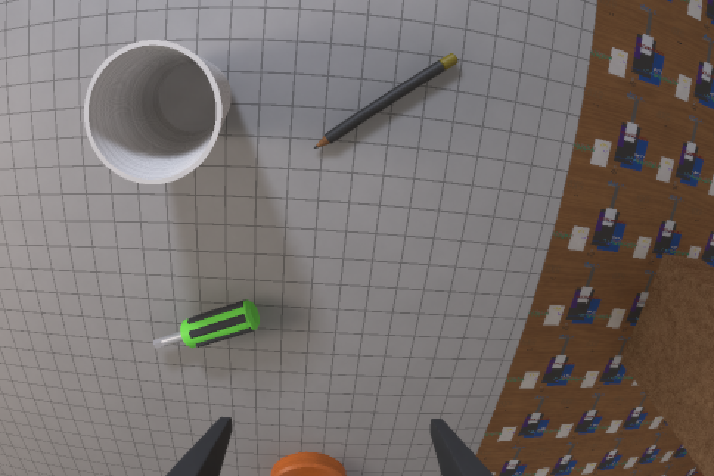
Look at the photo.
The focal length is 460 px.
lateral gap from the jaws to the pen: 4.1 centimeters to the right.
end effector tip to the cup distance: 26.6 centimeters.
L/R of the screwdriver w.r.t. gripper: Left.
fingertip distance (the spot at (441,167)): 25.3 centimeters.
